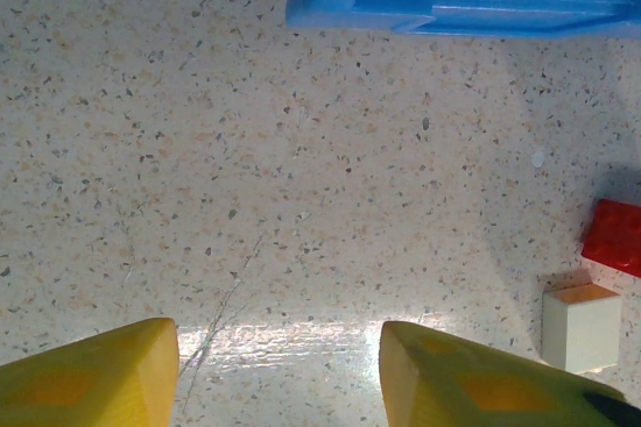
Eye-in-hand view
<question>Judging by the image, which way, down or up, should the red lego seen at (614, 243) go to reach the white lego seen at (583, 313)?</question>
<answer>down</answer>
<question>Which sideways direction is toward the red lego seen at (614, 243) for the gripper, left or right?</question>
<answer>right</answer>
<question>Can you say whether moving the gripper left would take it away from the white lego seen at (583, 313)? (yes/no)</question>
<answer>yes</answer>
